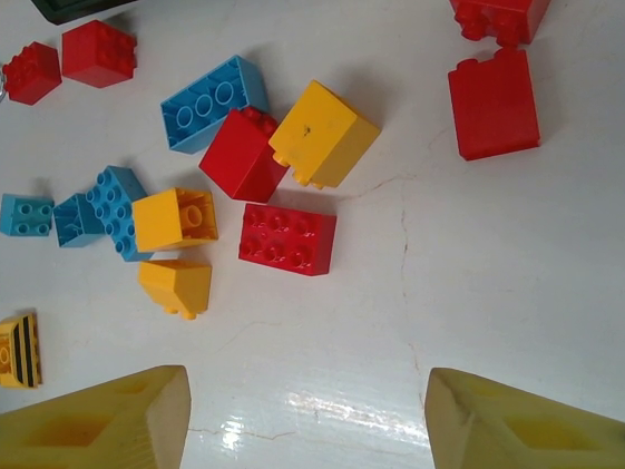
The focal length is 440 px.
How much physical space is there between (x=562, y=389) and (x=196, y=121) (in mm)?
230

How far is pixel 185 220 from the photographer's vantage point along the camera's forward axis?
0.26 m

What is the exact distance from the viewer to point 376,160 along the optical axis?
0.23 meters

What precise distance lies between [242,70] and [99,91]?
6.35 inches

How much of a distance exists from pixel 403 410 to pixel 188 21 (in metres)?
0.27

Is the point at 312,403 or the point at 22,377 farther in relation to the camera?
the point at 22,377

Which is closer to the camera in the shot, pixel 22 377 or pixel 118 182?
pixel 118 182

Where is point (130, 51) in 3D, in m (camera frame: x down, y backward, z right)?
(-0.133, -0.313, -0.133)

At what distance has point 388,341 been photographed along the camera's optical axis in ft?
0.72

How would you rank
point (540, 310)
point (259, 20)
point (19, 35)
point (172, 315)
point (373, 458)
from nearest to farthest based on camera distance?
point (540, 310) → point (373, 458) → point (259, 20) → point (172, 315) → point (19, 35)

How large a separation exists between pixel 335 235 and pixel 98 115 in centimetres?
22.6

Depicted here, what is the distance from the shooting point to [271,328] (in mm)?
254

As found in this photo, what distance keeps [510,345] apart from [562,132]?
0.09 meters

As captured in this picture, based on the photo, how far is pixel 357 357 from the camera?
0.749 ft

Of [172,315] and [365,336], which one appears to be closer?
[365,336]

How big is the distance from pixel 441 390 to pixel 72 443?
0.07 m

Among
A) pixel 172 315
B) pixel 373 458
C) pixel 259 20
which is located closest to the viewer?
pixel 373 458

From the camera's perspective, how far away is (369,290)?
0.741 feet

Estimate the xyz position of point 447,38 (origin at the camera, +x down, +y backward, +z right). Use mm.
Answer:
(-93, -208, 64)

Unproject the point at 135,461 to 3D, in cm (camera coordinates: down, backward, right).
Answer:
(3.5, -6.7, -2.7)

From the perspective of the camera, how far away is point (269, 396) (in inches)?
10.02

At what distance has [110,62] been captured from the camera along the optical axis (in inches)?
11.71

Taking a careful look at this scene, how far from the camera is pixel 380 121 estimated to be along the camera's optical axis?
22.4cm
